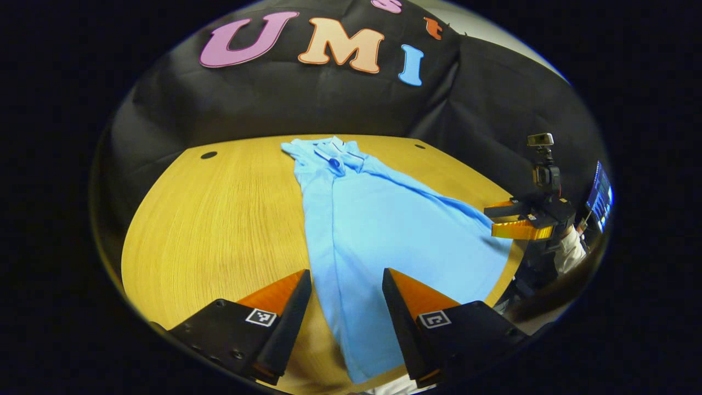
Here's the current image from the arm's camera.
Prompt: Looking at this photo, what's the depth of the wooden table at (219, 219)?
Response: 20.0 cm

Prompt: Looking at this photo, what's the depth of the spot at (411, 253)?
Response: 20.3 cm

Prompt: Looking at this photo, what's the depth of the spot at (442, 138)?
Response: 90.2 cm

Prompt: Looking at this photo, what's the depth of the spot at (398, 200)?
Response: 29.9 cm

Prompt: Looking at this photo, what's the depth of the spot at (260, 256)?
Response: 17.2 cm

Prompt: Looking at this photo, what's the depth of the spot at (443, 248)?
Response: 21.3 cm

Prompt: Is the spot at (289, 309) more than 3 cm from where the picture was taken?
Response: yes

